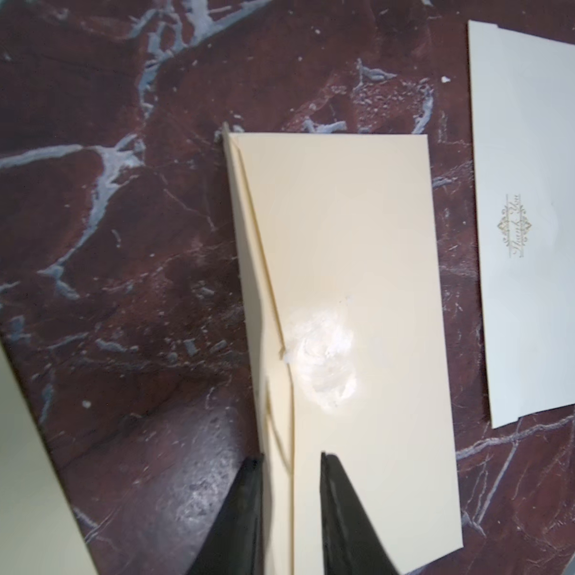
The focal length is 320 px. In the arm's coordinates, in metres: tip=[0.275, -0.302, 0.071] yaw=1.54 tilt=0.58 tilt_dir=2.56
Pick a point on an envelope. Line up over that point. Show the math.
Envelope: pixel (333, 208)
Where the gripper would land: (249, 405)
Error right in the image: about 0.041 m
Error up in the image: about 0.088 m
Image right, in the arm's axes = (cos(yaw), sin(yaw)) = (cos(1.54), sin(1.54)) = (0.031, 1.000)
Image up, in the arm's axes = (-sin(yaw), cos(yaw)) = (-1.000, 0.031)
Move = error right * image right + error up * image up = 0.041 * (0.031, 1.000) + 0.088 * (-1.000, 0.031) = (-0.087, 0.044) m
New position = tip + move = (0.275, -0.302) + (-0.087, 0.044) = (0.188, -0.258) m
Distance to move = sqrt((-0.087)^2 + 0.044^2) = 0.097 m
Lined up before the move (within 0.02 m)? 0.097 >= 0.02, so no
